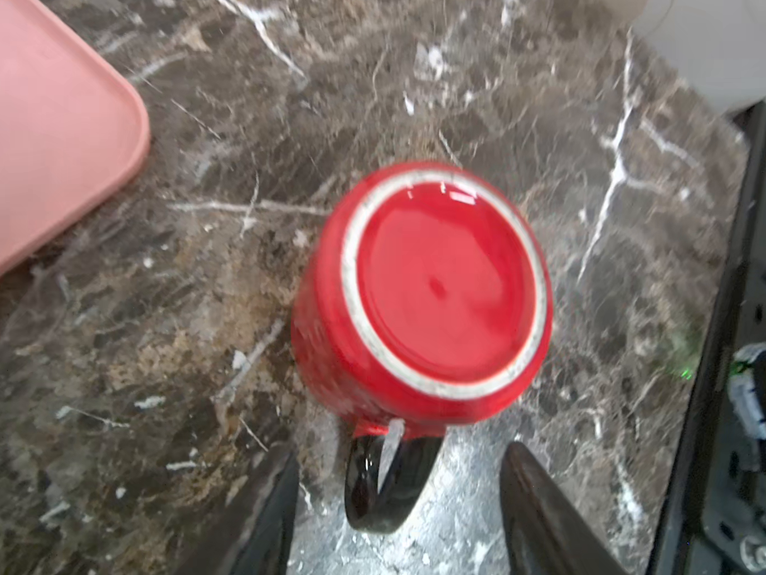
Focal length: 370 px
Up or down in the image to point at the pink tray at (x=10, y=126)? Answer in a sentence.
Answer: That's a move up.
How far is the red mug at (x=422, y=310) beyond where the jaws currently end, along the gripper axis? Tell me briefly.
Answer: 1.1 inches forward.
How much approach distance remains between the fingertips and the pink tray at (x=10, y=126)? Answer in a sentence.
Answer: I'd say 4.3 inches.
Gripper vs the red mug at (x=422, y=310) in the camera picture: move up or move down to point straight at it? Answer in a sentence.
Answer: Camera frame says up.
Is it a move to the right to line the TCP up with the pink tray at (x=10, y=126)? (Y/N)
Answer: N.
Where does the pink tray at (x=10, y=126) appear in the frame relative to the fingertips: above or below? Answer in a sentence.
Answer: In the frame, the pink tray at (x=10, y=126) is above the fingertips.
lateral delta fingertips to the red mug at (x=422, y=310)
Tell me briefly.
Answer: Looks like 0.3 inches right.
